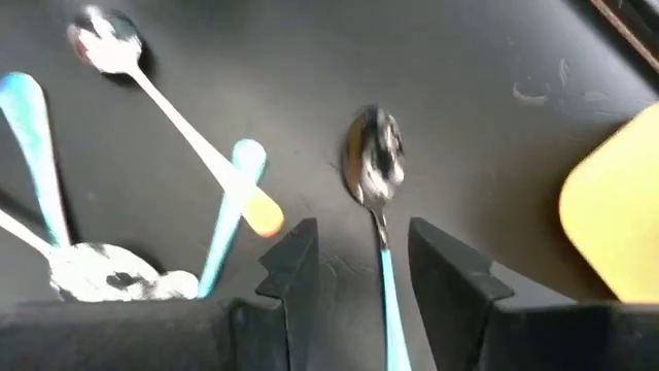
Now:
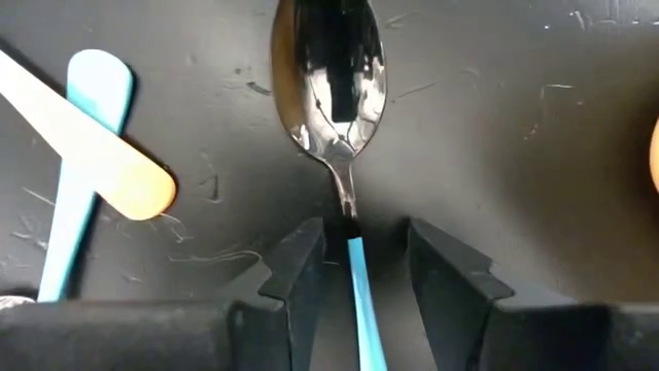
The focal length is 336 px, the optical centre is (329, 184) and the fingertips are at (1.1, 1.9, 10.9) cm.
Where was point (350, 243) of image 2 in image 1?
[383, 256]
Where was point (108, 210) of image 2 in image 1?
[246, 228]
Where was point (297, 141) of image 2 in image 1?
[355, 196]
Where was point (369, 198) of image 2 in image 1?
[394, 232]
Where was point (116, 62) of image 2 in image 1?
[259, 146]
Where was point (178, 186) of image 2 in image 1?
[285, 216]
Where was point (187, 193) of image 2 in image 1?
[289, 221]
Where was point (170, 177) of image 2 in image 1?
[280, 210]
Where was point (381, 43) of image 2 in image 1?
[401, 147]
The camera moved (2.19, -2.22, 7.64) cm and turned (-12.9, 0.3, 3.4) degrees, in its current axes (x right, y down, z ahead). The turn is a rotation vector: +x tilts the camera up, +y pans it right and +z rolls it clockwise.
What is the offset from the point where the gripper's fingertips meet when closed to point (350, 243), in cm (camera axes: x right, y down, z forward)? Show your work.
Match in image 1: (383, 256)
Lens distortion: small
Without the rotation = (383, 256) rotated by (12.9, -0.3, -3.4) degrees = (382, 176)
Parallax in y = 176 − 243 = -67 px
Pixels from centre = 176 − 184 = -8 px
Depth = (focal length × move down − pixels from centre × move ahead) ÷ parallax = (336 × (-2.22) − (-8) × 7.64) ÷ (-67) = (-745.92 − (-61.12)) ÷ (-67) = -684.8 ÷ (-67) = 10.2 cm
Right of the camera = (x − centre x) × depth ÷ focal length = (350 − 329) × 10.2 ÷ 336 = 0.6 cm
Down from the camera = (y − centre y) × depth ÷ focal length = (243 − 184) × 10.2 ÷ 336 = 1.8 cm
Offset = (right, down, depth) − fingertips = (0.6, 1.8, 10.2) − (1.1, 1.9, 10.9) = (-0.5, -0.1, -0.7) cm
If I closed now, would that point be between the fingertips? yes
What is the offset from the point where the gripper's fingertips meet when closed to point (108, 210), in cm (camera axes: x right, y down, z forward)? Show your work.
Match in image 1: (246, 228)
Lens distortion: small
Without the rotation = (246, 228) rotated by (12.9, -0.3, -3.4) degrees = (245, 157)
Parallax in x = 245 − 108 = 137 px
Pixels from centre = 245 − 329 = -84 px
Depth = (focal length × move right − pixels from centre × move ahead) ÷ parallax = (336 × 2.19 − (-84) × 7.64) ÷ 137 = (735.84 − (-641.76)) ÷ 137 = 1377.6 ÷ 137 = 10.1 cm
Right of the camera = (x − centre x) × depth ÷ focal length = (108 − 329) × 10.1 ÷ 336 = -6.6 cm
Down from the camera = (y − centre y) × depth ÷ focal length = (210 − 184) × 10.1 ÷ 336 = 0.8 cm
Offset = (right, down, depth) − fingertips = (-6.6, 0.8, 10.1) − (1.1, 1.9, 10.9) = (-7.7, -1.1, -0.8) cm
If I closed now, would that point be between the fingertips? no
